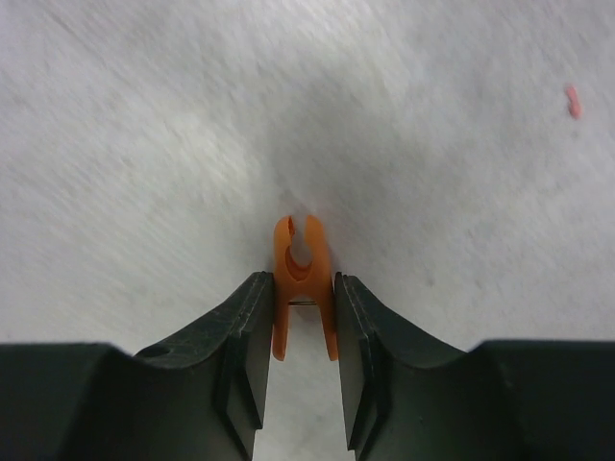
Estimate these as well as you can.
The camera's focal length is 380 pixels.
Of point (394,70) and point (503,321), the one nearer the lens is point (394,70).
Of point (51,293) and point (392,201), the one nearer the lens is point (392,201).
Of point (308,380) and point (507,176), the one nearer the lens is point (507,176).
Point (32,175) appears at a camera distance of 14.7 cm.
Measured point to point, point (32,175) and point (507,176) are 18.3 cm apart.
